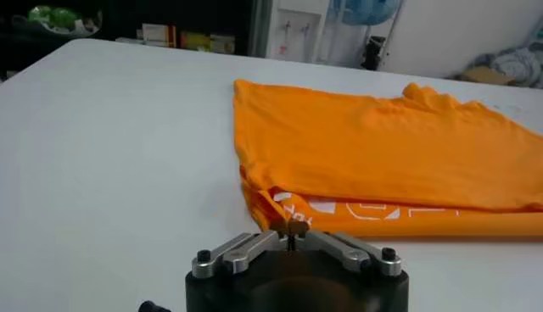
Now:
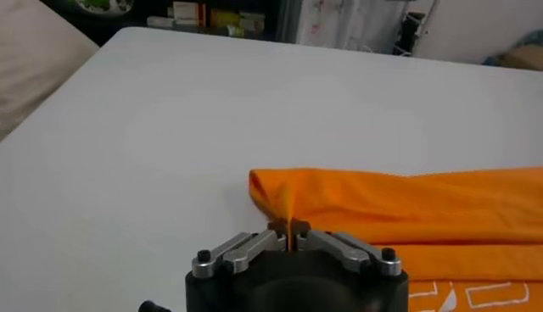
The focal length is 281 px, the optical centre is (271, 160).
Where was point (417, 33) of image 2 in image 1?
[379, 55]
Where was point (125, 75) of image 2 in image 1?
[71, 82]
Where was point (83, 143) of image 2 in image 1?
[7, 147]
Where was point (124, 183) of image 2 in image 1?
[48, 185]
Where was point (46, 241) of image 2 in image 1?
out of view
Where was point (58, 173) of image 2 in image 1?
out of view
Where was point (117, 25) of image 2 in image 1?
hidden
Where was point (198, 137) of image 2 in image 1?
[140, 140]
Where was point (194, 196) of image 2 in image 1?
[126, 196]
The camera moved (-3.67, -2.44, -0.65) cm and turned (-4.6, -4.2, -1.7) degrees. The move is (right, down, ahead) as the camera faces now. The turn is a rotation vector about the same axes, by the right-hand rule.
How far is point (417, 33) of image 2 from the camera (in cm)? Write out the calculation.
Match in image 1: (379, 55)
Lens distortion: small
Without the rotation = (379, 55) rotated by (4.6, 4.2, 1.7) degrees = (411, 28)
Shift in x = 411 − 417 = -6 px, too small to triangulate
Estimated depth ≈ 158.2 cm
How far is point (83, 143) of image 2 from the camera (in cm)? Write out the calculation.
Match in image 1: (7, 147)
Lens distortion: small
Without the rotation = (7, 147) rotated by (4.6, 4.2, 1.7) degrees = (42, 119)
Shift in x = 42 − 83 = -41 px
Pixels from centre = 42 − 271 = -229 px
Depth = (focal length × move right − pixels from centre × move ahead) ÷ shift = (281 × (-3.67) − (-229) × (-0.65)) ÷ (-41) = (-1031.27 − 148.85) ÷ (-41) = -1180.12 ÷ (-41) = 28.8 cm
